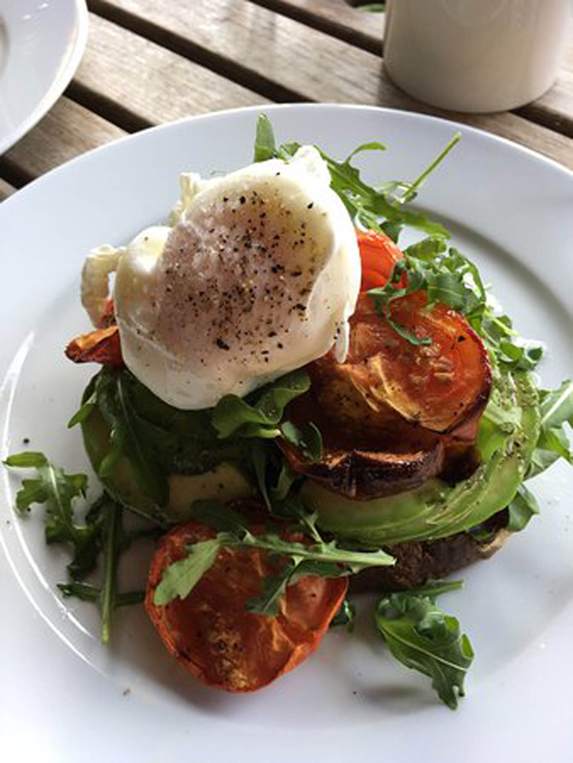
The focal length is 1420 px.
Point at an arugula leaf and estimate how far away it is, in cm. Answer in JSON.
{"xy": [263, 541], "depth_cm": 43.4}
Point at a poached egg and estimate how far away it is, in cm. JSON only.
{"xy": [235, 284], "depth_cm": 43.1}
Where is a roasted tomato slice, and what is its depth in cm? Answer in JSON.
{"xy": [227, 620], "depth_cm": 44.1}
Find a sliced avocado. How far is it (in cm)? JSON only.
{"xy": [438, 494], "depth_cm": 44.6}
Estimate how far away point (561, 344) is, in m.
0.514
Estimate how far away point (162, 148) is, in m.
0.585
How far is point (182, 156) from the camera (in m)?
0.585
